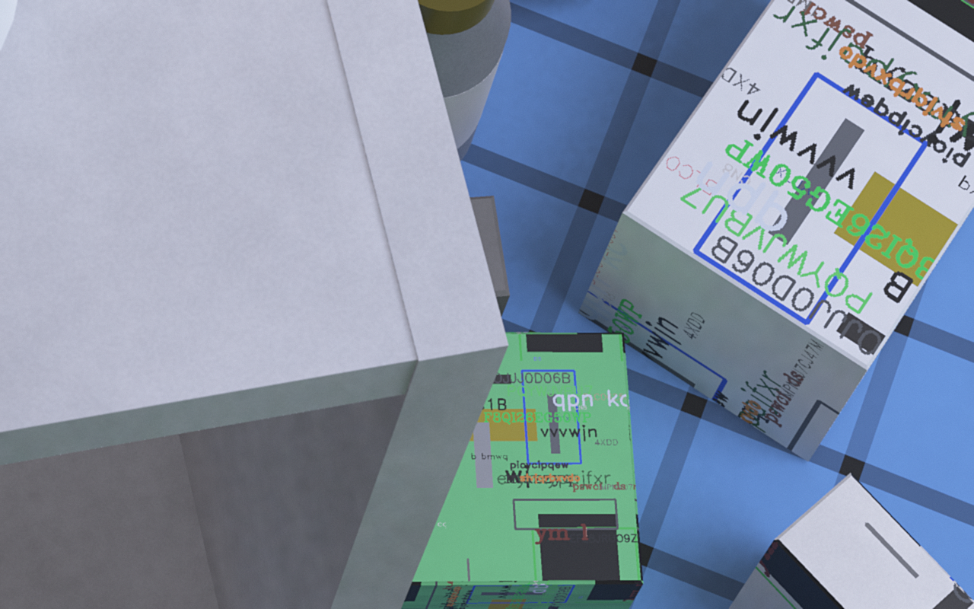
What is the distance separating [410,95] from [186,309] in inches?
2.38

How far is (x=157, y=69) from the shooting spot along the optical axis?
0.697 metres

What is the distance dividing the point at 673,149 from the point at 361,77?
0.284 metres

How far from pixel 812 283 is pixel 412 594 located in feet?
0.423

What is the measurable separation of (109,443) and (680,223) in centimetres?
31.2

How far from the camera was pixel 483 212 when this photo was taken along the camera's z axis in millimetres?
1004

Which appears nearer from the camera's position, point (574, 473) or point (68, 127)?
point (68, 127)

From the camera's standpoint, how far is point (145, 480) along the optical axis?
3.195ft

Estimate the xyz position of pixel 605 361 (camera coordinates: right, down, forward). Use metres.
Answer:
(0.031, 0.015, 0.993)

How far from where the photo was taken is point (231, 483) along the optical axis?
0.910m

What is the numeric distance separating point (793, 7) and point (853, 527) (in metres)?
0.144

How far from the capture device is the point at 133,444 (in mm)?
977

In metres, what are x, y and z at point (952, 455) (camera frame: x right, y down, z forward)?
(0.126, 0.041, 1.029)

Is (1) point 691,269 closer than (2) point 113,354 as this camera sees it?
No

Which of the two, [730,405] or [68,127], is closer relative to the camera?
[68,127]

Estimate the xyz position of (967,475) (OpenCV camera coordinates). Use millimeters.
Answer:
(130, 46, 1028)

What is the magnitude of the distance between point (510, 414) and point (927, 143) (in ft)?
0.425

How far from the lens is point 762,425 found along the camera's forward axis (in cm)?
102.0

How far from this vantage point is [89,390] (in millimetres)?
670

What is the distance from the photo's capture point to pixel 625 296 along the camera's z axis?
1.005 m

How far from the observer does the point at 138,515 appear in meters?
0.970
